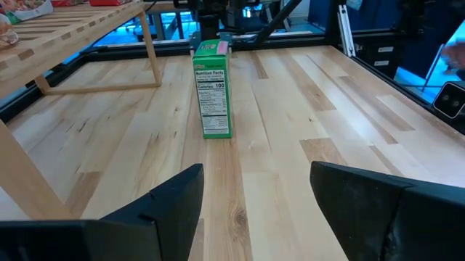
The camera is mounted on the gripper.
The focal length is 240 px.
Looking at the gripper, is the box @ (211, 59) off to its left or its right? Left
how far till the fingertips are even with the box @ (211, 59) ~7.7 inches
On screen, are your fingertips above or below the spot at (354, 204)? Above
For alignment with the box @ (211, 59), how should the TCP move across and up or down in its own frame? 1.5 inches to the left, then 1.7 inches up
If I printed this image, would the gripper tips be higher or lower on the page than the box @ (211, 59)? Lower
